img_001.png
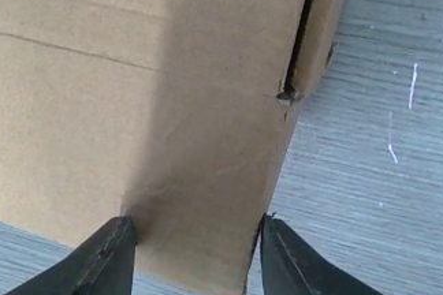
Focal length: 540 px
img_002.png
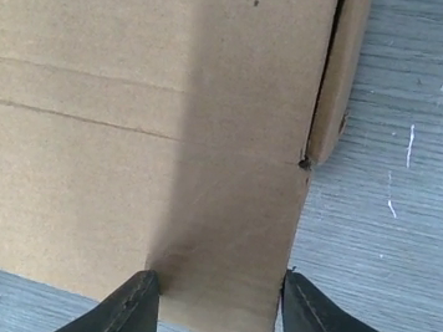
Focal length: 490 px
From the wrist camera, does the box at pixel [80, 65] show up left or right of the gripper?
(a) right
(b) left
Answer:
b
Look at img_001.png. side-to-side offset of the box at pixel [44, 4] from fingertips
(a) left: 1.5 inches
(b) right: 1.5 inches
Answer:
a
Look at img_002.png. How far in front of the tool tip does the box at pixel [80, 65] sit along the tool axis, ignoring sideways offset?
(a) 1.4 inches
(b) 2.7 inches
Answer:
a
